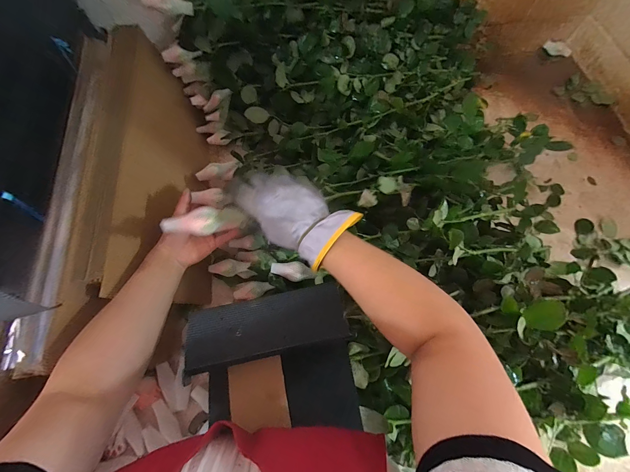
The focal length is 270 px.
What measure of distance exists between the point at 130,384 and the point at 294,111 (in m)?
0.636

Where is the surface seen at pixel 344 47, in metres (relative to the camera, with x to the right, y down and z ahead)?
(0.068, -0.432, 0.630)

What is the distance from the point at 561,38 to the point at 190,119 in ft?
3.568

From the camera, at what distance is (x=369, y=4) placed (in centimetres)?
59.8

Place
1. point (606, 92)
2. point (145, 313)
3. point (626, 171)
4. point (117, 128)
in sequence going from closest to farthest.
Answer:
point (145, 313) → point (117, 128) → point (626, 171) → point (606, 92)

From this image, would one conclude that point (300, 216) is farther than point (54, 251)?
No

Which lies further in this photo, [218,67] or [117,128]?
[218,67]

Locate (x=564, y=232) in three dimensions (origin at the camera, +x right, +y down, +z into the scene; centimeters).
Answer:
(56.5, -0.8, 62.2)

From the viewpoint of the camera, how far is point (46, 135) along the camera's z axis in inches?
18.26

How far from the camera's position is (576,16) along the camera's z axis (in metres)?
0.763

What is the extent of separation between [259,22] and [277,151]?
10.43 inches

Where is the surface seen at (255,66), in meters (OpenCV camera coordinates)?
(-0.144, -0.413, 0.668)

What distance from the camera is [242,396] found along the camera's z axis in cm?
39.4

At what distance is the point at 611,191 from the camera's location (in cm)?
66.8

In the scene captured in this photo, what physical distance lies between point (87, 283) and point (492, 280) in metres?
0.653

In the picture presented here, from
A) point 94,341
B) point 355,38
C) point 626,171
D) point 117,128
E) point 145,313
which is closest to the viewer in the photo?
point 94,341

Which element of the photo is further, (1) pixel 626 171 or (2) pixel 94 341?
(1) pixel 626 171

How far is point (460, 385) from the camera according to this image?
0.239 metres

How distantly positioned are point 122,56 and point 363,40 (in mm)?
524

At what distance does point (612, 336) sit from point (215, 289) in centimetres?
72.5

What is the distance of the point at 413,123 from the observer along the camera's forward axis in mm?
647

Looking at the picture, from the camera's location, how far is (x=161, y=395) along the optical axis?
49.8 cm

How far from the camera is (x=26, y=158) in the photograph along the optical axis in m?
0.423
